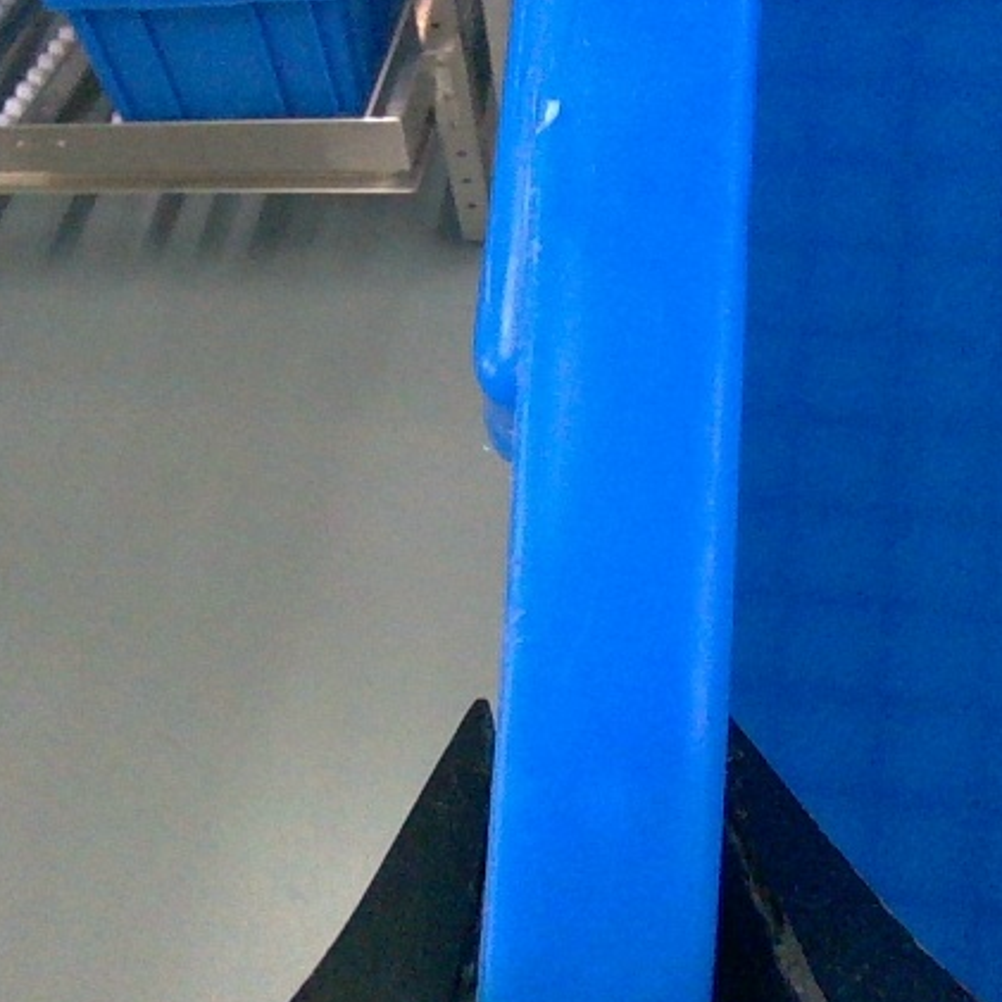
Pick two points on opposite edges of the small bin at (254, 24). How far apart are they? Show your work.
Actual size ≈ 36.6 cm
Opposite edges: (72, 24), (393, 24)
Size in pixels = 393 - 72 = 321 px
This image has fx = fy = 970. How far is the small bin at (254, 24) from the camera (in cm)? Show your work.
Distance from the camera = focal length × actual size / size in pixels = 970 × 36.6 / 321 = 110.6 cm
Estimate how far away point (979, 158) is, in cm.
23.0
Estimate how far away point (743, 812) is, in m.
0.076
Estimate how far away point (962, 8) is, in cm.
23.4
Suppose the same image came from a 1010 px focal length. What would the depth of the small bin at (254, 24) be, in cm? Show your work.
Distance from the camera = focal length × actual size / size in pixels = 1010 × 36.6 / 321 = 115.2 cm
